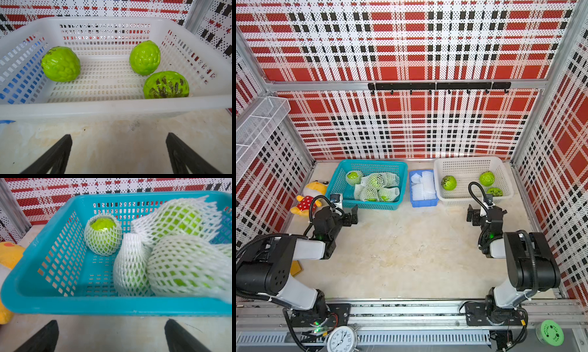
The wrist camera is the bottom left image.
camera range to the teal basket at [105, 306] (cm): 8.3
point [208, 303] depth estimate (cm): 8.5
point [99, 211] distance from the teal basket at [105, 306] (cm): 24.2
